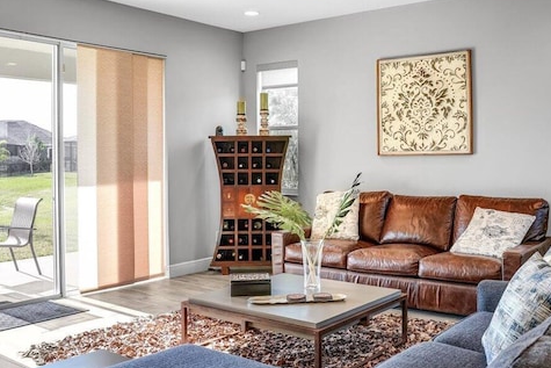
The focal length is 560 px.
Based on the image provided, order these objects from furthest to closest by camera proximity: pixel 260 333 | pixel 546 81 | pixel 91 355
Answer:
pixel 546 81 → pixel 260 333 → pixel 91 355

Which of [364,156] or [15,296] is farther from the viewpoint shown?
[364,156]

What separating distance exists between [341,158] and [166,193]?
1.96 m

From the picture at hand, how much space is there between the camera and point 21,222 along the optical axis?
4.98m

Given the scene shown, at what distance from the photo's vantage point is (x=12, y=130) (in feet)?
16.0

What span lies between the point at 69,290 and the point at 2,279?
60 centimetres

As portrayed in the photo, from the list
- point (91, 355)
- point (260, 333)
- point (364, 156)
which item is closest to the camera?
point (91, 355)

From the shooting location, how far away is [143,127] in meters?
5.84

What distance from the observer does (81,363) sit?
238 cm

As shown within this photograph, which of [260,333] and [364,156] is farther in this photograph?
[364,156]

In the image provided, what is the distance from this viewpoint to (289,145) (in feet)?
21.6

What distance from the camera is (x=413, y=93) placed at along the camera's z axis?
558 centimetres

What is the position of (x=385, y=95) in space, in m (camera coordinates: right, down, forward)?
(1.15, -0.92, 5.76)

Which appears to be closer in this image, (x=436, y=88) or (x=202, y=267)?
(x=436, y=88)

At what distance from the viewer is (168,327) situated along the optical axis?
165 inches

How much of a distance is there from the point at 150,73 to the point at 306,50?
1791mm

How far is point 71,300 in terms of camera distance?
5.14m

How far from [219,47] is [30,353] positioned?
416cm

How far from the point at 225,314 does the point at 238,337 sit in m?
0.68

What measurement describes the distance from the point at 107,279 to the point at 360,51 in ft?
11.5

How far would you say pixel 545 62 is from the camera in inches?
191

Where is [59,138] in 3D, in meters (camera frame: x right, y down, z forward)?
(-1.98, -0.42, 5.14)

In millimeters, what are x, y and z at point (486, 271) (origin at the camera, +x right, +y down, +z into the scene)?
(1572, 646, 4149)
